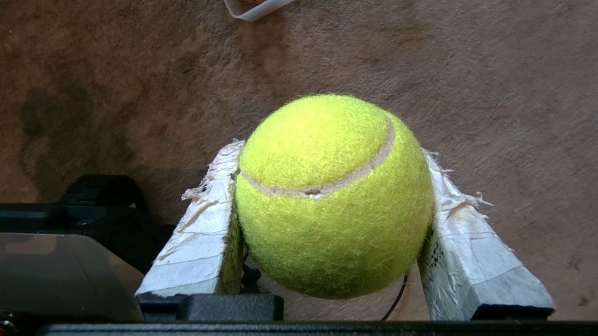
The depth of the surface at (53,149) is 530 mm.
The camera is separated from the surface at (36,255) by 301 mm.
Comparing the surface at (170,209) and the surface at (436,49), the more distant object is the surface at (170,209).
